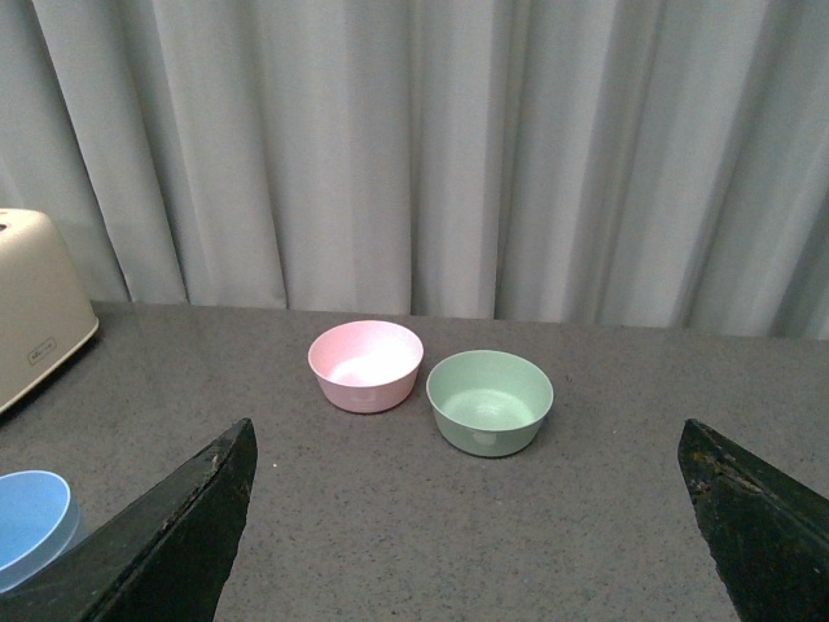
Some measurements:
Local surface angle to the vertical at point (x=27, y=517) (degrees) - 14°
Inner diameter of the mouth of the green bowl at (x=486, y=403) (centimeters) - 11 centimetres
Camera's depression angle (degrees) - 29°
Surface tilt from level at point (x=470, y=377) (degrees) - 66°
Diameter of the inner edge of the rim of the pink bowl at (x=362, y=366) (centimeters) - 12 centimetres
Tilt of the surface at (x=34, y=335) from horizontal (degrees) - 90°
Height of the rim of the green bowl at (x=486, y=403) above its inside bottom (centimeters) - 4 centimetres
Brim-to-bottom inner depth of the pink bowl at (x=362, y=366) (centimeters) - 5 centimetres
